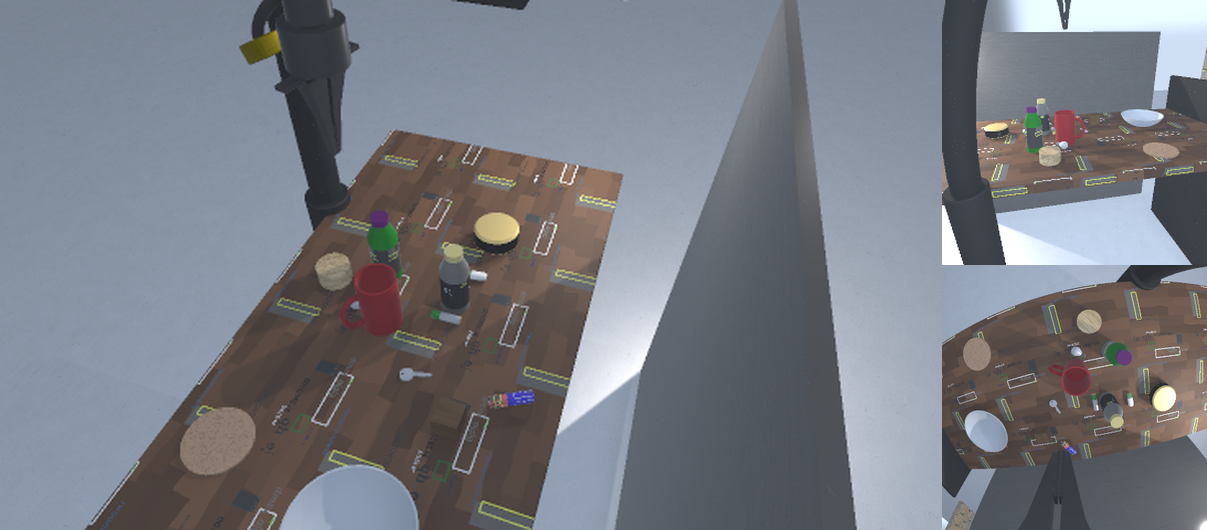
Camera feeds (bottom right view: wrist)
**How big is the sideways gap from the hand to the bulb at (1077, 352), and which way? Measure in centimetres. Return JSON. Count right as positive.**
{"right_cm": 2.2}

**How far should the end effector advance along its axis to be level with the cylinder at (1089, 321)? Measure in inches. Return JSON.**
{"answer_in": 12.3}

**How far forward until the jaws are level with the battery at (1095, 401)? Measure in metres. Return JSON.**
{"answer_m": 0.325}

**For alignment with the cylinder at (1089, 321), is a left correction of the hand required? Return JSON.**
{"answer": false}

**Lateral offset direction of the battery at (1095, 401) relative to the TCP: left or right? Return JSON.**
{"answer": "right"}

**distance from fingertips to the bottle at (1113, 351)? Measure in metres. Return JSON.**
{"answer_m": 0.254}

